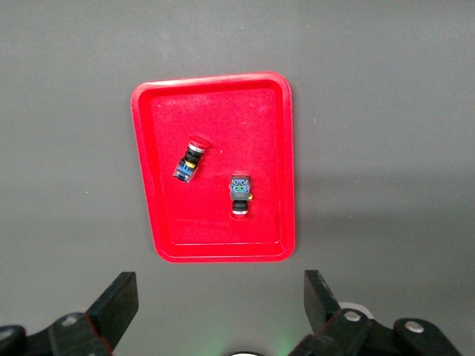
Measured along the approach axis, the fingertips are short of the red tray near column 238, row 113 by 343 millimeters.
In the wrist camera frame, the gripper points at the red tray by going up.
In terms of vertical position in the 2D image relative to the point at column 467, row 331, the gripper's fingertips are further up.
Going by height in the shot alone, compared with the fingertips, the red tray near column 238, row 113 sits higher.
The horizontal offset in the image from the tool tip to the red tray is 8 millimeters to the right.
